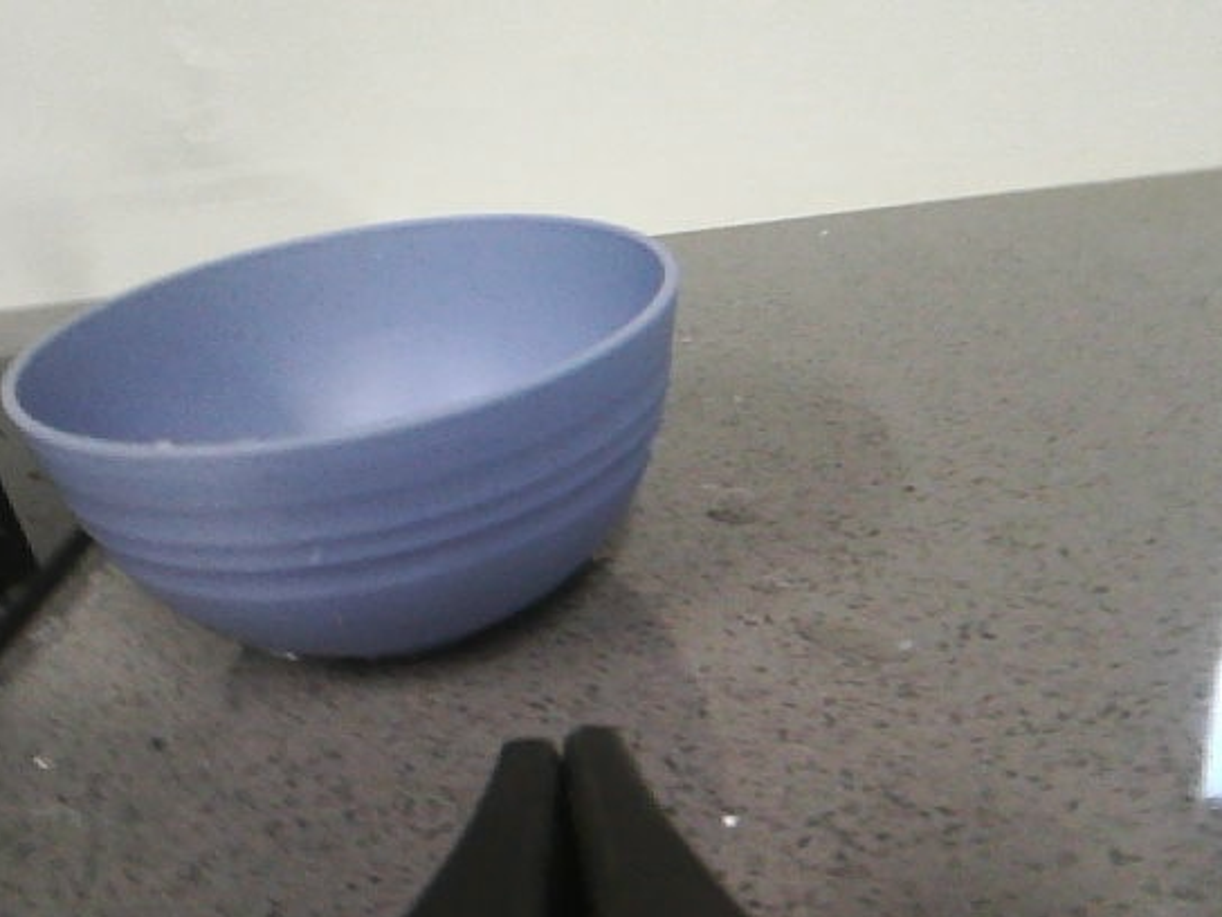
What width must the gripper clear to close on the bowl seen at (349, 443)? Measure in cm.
11.8

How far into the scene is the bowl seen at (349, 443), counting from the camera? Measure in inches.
7.2

